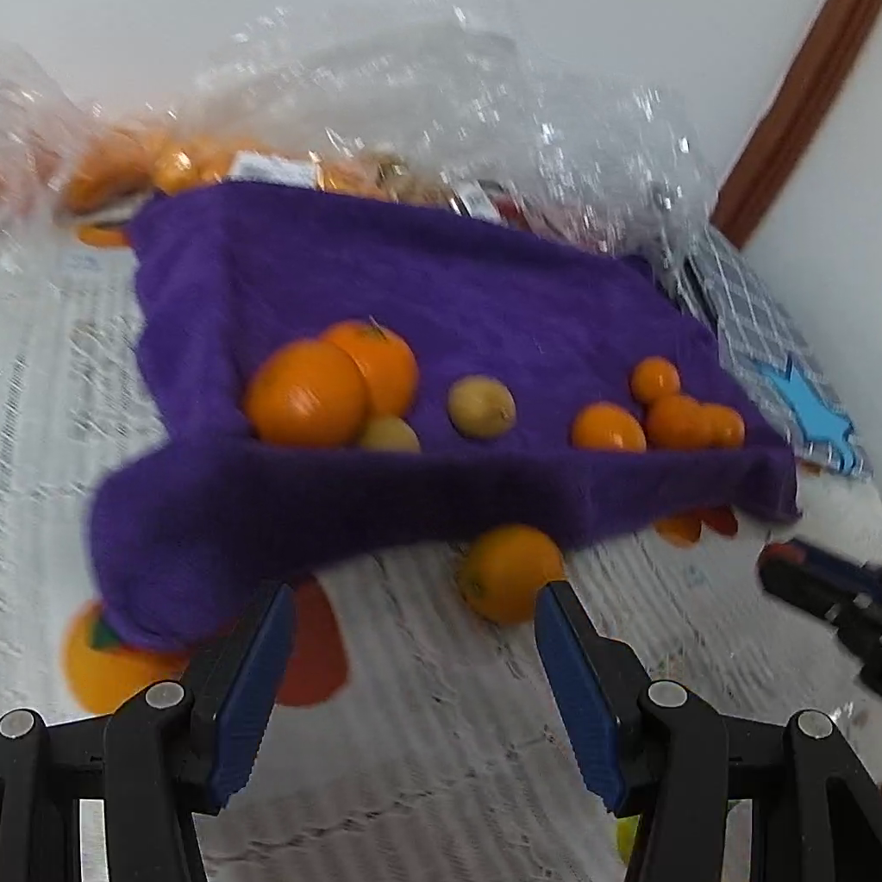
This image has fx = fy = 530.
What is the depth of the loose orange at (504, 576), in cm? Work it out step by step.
Real size ≈ 3.4 cm
Endpoints: (476, 613), (540, 532)
Apparent size = √((540 − 476)² + (613 − 532)²) = 103 px
Distance = focal length × real size ÷ apparent size = 530 × 3.4 ÷ 103 = 17.5 cm
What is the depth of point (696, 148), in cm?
35.6
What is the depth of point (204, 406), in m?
0.148
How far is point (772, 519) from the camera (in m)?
0.282
